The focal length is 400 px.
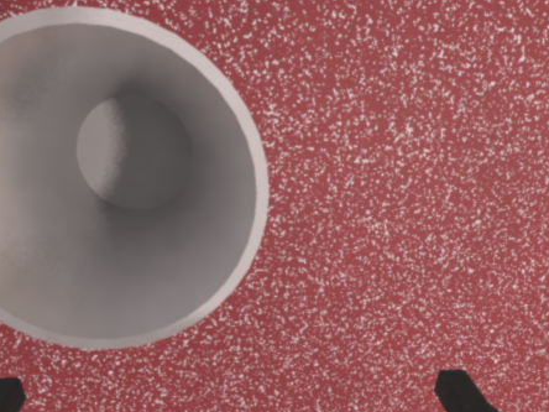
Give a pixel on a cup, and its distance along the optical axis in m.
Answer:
(87, 177), 0.167 m

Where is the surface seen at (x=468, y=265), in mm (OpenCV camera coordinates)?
(104, 33, 229)

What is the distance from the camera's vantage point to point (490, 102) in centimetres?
20.8

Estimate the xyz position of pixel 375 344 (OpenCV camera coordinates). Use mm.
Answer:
(56, 79, 229)

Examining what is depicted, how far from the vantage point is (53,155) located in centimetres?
14.2

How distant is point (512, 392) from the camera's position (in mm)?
262

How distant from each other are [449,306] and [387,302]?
1.49 inches

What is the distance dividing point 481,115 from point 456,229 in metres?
0.06

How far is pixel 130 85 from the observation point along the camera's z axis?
0.14 meters

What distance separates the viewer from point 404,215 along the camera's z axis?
21.3 cm

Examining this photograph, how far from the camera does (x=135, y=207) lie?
6.90 inches

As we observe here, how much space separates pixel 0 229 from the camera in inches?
4.06

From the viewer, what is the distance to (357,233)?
0.21 metres
